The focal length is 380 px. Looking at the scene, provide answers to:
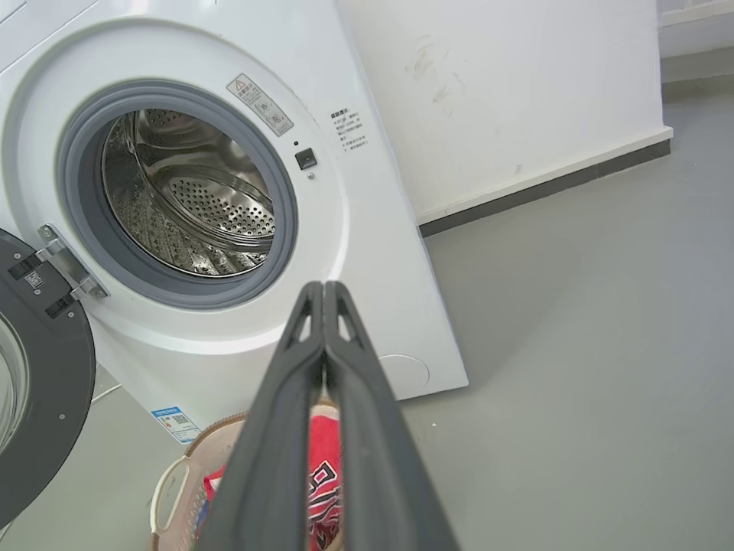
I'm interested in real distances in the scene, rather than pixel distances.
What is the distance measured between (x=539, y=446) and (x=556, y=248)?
0.51 m

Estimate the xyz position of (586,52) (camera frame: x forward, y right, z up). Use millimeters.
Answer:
(940, 521, 532)

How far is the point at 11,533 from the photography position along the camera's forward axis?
76.2cm

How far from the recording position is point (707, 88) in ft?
4.13

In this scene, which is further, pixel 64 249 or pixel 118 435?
pixel 118 435

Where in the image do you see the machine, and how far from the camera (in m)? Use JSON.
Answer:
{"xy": [366, 230], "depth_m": 0.500}

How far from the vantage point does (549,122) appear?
1023 mm

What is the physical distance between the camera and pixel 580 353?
0.69 meters

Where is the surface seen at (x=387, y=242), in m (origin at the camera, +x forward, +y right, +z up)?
(0.512, 0.025, 0.044)

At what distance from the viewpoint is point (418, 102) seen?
984 mm

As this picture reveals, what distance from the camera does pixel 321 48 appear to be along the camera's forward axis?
1.260 feet

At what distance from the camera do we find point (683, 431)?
540mm

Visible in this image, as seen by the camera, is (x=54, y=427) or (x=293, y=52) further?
(x=54, y=427)

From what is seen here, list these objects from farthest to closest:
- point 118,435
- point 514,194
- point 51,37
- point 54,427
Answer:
point 514,194, point 118,435, point 54,427, point 51,37

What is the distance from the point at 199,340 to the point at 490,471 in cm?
50.7

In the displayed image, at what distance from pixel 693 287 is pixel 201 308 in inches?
33.74

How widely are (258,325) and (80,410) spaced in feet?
1.00

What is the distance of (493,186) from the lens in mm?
1111
